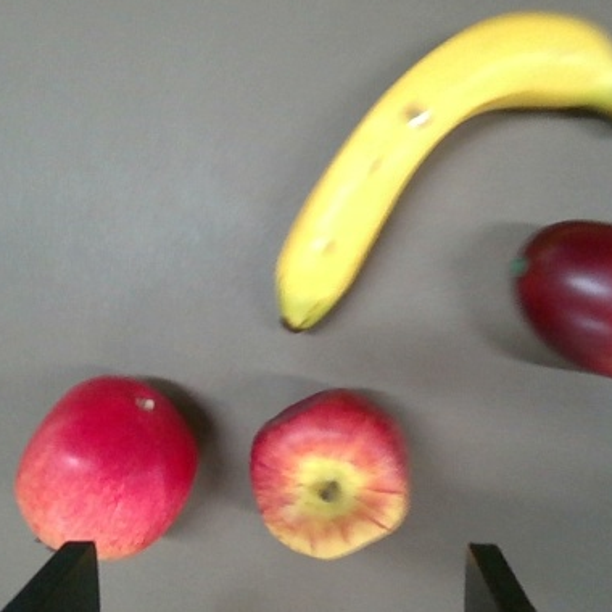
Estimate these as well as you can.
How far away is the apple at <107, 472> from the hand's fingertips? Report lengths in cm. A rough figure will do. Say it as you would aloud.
Eleven centimetres
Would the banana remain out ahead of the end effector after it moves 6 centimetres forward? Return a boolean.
True
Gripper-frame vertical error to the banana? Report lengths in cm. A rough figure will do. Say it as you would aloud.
Up by seventeen centimetres
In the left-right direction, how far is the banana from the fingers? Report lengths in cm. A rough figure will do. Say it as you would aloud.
Right by ten centimetres
